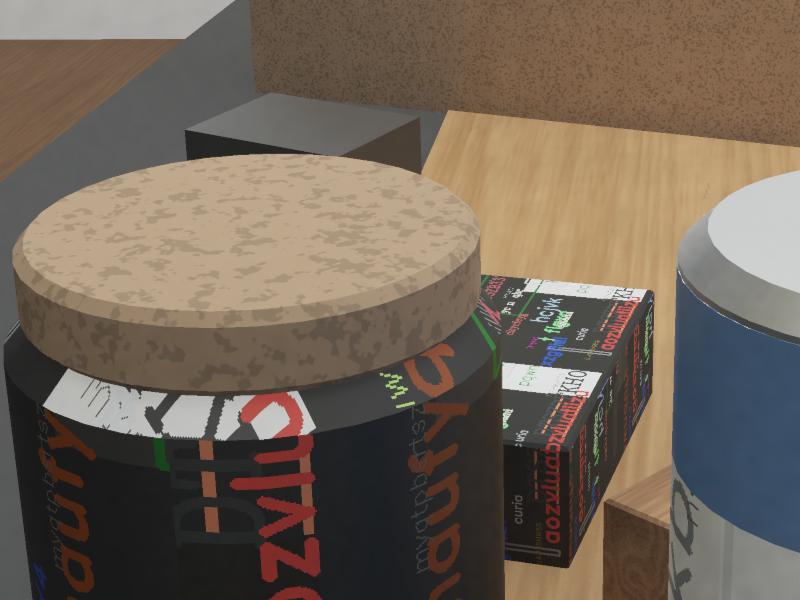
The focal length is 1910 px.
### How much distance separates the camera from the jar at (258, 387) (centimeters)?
30.4

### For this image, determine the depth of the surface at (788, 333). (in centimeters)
23.8

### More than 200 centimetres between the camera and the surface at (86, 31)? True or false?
true

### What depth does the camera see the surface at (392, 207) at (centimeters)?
34.2

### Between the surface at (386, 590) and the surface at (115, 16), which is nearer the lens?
surface at (386, 590)

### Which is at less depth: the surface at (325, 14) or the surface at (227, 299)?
surface at (227, 299)

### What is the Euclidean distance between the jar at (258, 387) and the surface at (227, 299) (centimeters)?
1.5

